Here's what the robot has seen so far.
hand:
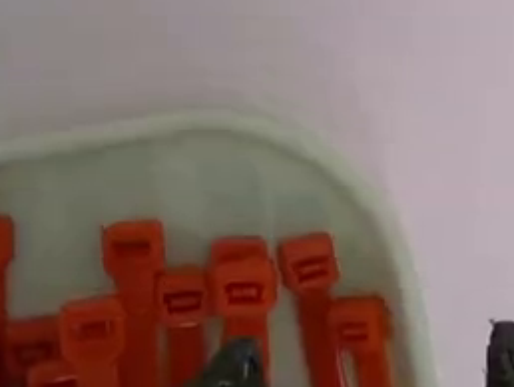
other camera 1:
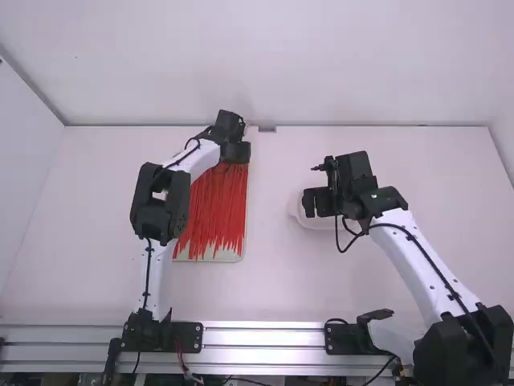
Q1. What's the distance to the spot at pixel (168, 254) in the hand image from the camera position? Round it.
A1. The spot at pixel (168, 254) in the hand image sits about 5 inches away.

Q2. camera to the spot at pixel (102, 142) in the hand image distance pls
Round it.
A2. Roughly 5 inches.

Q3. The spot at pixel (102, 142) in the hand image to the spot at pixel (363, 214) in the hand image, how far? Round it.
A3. roughly 2 inches

